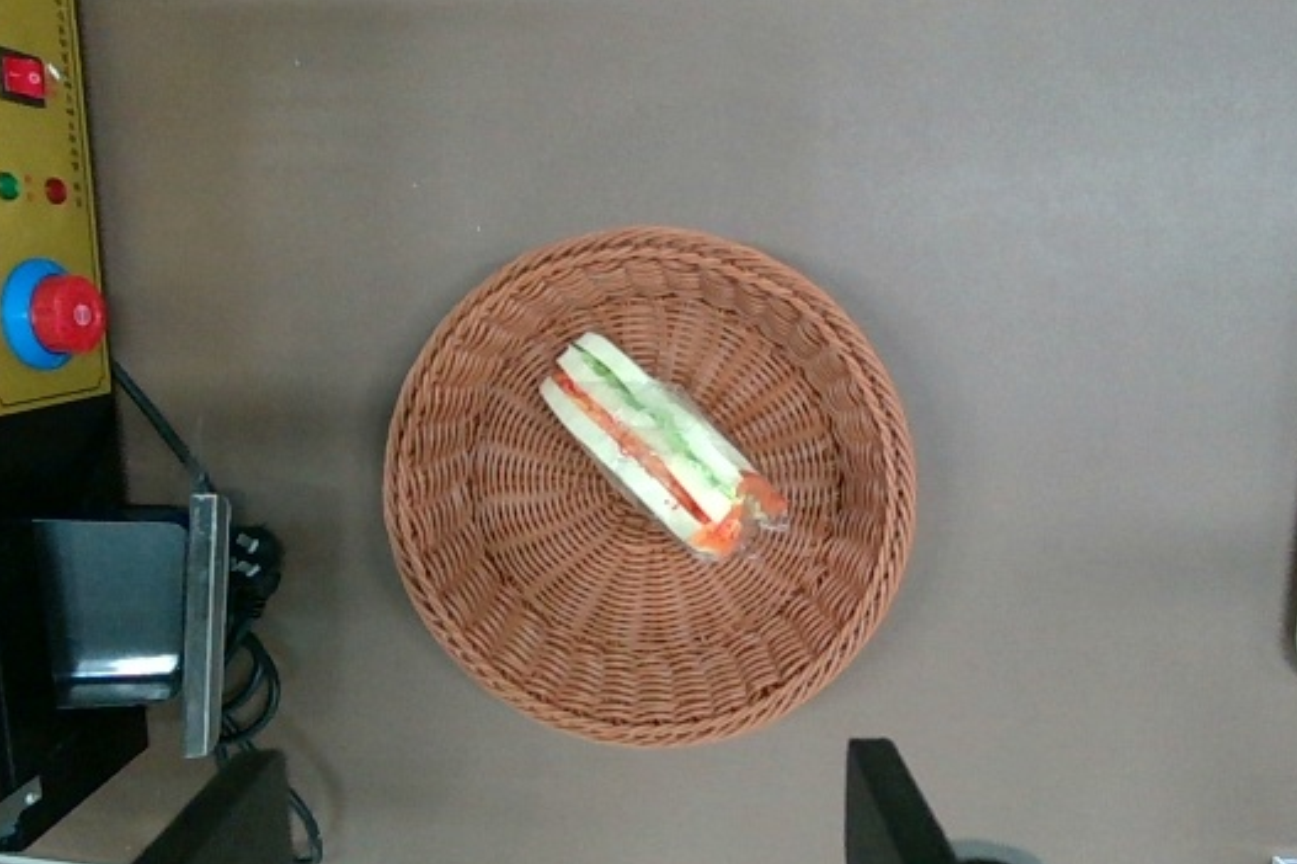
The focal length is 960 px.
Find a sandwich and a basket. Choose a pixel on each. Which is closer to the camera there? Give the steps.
Sandwich: at (660, 444), depth: about 46.8 cm
Basket: at (505, 611), depth: about 56.9 cm
Compare the depths: 46.8 < 56.9
Closer: sandwich
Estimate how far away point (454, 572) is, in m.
0.552
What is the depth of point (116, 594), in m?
0.524
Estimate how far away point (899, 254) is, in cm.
55.3
